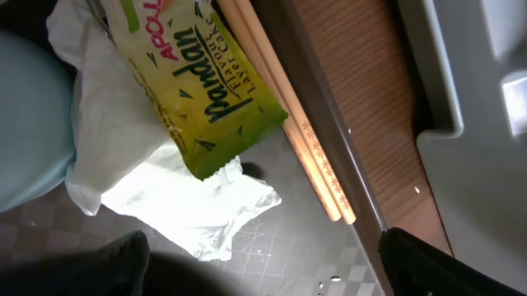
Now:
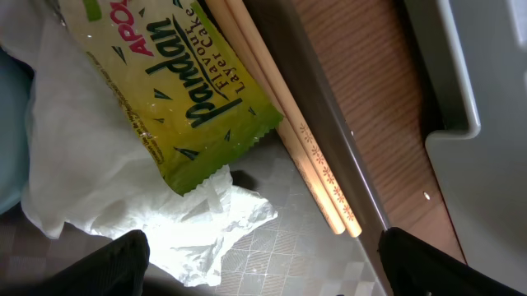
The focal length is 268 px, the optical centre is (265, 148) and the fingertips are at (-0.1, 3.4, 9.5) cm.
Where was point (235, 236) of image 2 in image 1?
[244, 219]
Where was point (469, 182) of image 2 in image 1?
[455, 177]
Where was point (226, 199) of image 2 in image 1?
[237, 185]
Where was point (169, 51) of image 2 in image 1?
[191, 56]
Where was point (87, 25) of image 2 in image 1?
[129, 36]
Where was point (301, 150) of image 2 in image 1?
[303, 145]
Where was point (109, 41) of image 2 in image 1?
[144, 48]
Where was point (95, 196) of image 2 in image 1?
[127, 180]
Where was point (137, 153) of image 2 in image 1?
[164, 143]
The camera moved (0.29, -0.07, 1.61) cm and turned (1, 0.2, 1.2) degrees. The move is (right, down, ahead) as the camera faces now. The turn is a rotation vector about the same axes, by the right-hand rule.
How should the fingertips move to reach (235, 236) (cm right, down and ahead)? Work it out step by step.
Match in image 1: (244, 219)
Lens distortion: small
Without the rotation = (244, 219) rotated by (-1, -0.2, -1.2) degrees = (245, 224)
Disparity in y = 224 − 236 = -12 px
Pixels from centre = 224 − 148 = 76 px
Depth = (focal length × move down − pixels from centre × move ahead) / disparity = (268 × (-0.07) − 76 × 1.61) / (-12) = (-18.76 − 122.36) / (-12) = -141.12 / (-12) = 11.8 cm
Right of the camera = (x − centre x) × depth / focal length = (235 − 265) × 11.8 / 268 = -1.3 cm
Down from the camera = (y − centre y) × depth / focal length = (236 − 148) × 11.8 / 268 = 3.9 cm
Offset = (right, down, depth) − fingertips = (-1.3, 3.9, 11.8) − (-0.1, 3.4, 9.5) = (-1.2, 0.5, 2.3) cm
Is that point where the fingertips would close? no
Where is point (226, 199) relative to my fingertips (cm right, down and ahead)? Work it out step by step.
Match in image 1: (237, 185)
Lens distortion: small
Without the rotation = (237, 185) rotated by (-1, -0.2, -1.2) degrees = (237, 190)
Disparity in x = 237 − 226 = 11 px
Pixels from centre = 237 − 265 = -28 px
Depth = (focal length × move right − pixels from centre × move ahead) / disparity = (268 × 0.29 − (-28) × 1.61) / 11 = (77.72 − (-45.08)) / 11 = 122.8 / 11 = 11.2 cm
Right of the camera = (x − centre x) × depth / focal length = (226 − 265) × 11.2 / 268 = -1.6 cm
Down from the camera = (y − centre y) × depth / focal length = (199 − 148) × 11.2 / 268 = 2.1 cm
Offset = (right, down, depth) − fingertips = (-1.6, 2.1, 11.2) − (-0.1, 3.4, 9.5) = (-1.5, -1.3, 1.7) cm
Is that point where the fingertips would close? no
